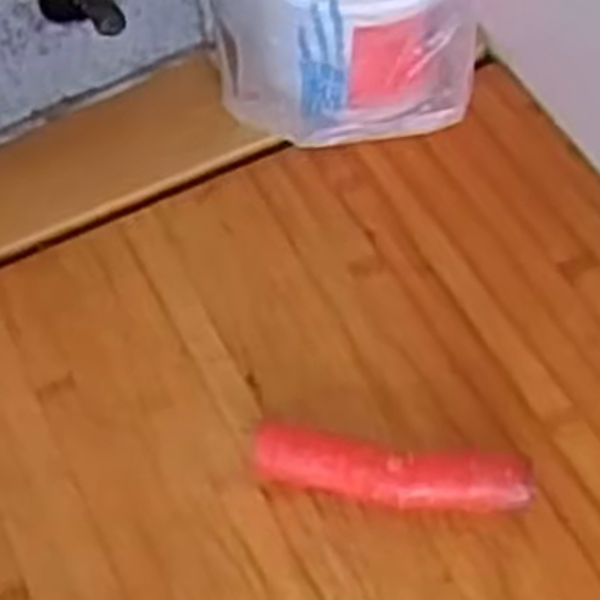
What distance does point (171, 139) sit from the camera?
0.686 m

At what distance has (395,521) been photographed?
22.68 inches

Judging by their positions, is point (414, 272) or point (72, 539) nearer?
point (72, 539)

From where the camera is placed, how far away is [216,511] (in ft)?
1.916

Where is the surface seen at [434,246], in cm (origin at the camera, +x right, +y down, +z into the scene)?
(6.8, -2.7, 65.4)

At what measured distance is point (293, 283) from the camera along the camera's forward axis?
2.127ft

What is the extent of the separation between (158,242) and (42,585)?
0.601ft

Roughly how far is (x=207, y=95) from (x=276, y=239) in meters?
0.091

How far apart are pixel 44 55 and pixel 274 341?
7.26 inches

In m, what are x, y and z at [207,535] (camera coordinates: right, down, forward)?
(-0.041, 0.105, 0.578)

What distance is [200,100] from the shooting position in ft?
2.251

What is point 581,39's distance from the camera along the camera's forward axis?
2.215 feet

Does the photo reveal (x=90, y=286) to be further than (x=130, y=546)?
Yes

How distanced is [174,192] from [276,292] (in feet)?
0.282

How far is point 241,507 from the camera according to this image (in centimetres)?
58.5

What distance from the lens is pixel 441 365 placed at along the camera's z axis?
0.623m

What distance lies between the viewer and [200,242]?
2.176ft

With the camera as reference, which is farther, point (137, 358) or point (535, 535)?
point (137, 358)

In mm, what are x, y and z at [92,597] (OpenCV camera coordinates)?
(-91, 129, 567)

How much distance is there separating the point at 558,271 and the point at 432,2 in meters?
0.150

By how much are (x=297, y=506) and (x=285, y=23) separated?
23.7 cm
